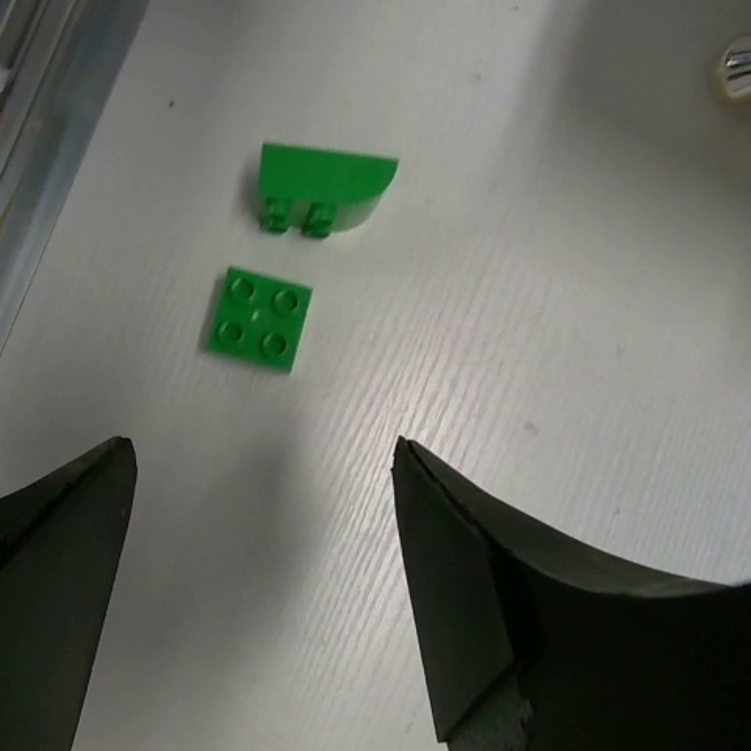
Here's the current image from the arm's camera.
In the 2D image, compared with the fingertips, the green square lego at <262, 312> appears higher.
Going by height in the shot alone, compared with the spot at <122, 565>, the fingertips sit higher.
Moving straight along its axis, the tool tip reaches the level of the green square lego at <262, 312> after 3.0 in.
